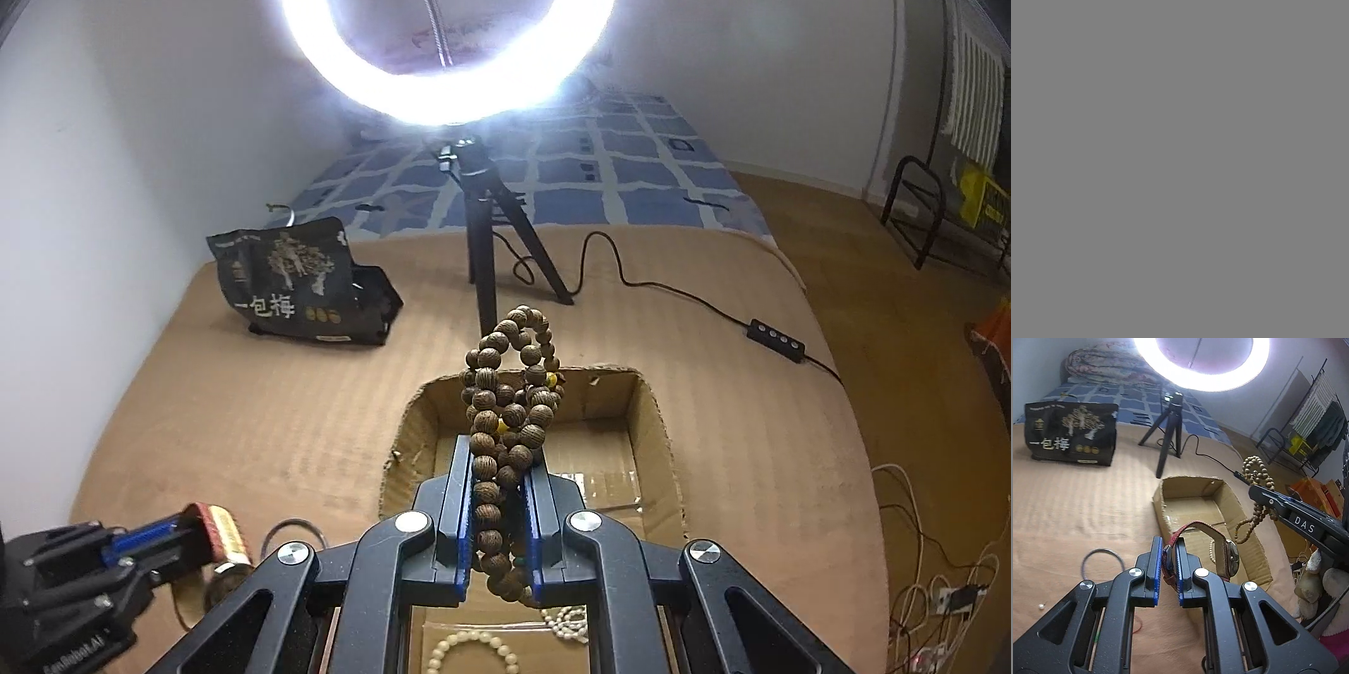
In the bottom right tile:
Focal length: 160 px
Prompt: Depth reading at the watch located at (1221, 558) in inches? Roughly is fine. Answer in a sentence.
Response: The distance between the camera and the watch located at (1221, 558) comes out to 5 inches.

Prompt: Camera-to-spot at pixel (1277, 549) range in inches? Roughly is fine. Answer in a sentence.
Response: The spot at pixel (1277, 549) appears at a camera distance of 16 inches.

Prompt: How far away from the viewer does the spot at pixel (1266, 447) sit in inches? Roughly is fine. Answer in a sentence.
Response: The camera sees the spot at pixel (1266, 447) at a depth of 78 inches.

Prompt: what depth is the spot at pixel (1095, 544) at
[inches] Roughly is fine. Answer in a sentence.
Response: The spot at pixel (1095, 544) appears at a camera distance of 9 inches.

